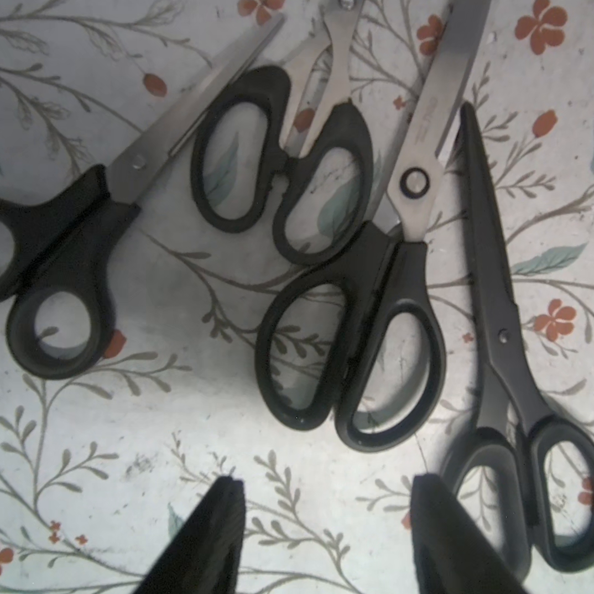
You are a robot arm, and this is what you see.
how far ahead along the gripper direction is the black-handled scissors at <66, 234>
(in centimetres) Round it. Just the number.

5

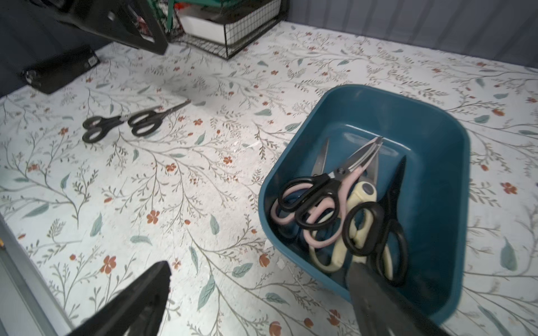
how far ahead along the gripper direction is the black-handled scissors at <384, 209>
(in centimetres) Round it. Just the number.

11

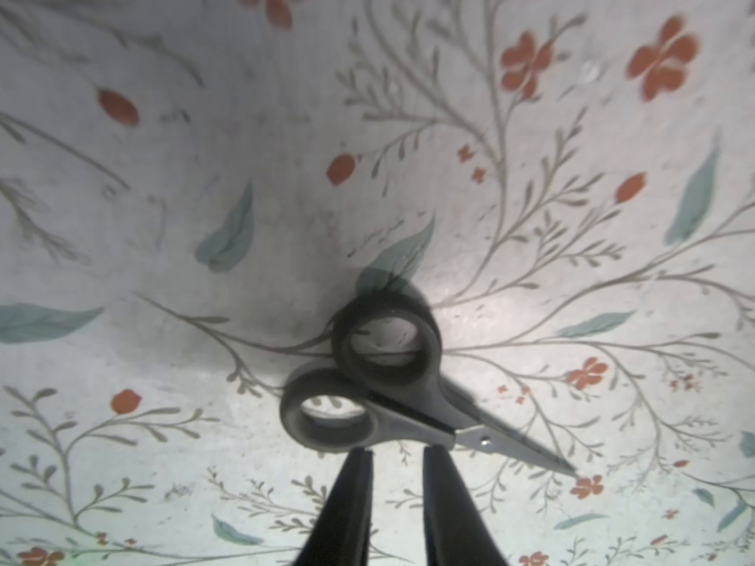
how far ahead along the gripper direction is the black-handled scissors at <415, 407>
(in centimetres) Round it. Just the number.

2

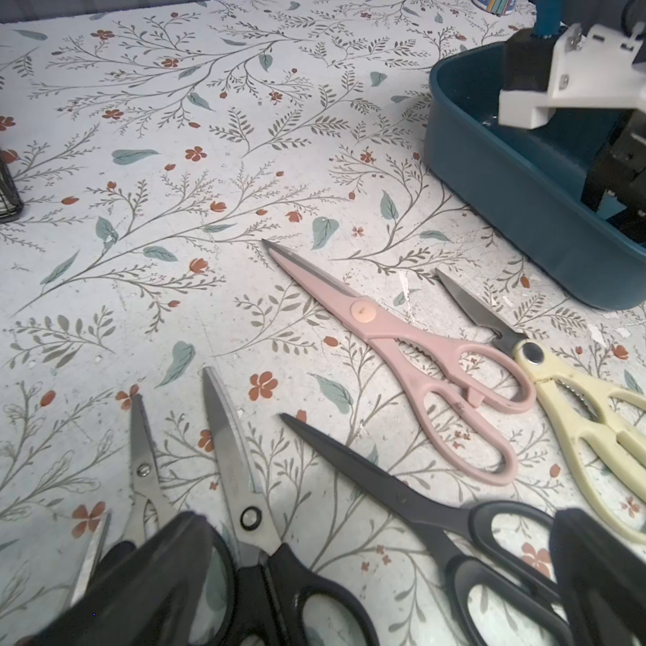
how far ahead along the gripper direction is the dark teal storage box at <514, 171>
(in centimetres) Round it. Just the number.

20

